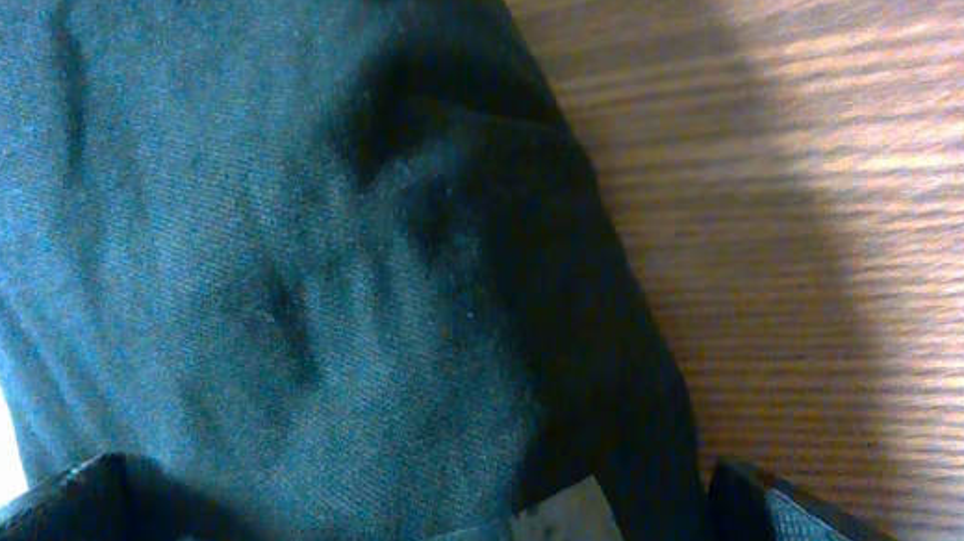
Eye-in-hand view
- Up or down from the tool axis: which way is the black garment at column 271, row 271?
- up
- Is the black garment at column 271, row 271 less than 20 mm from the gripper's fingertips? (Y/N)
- N
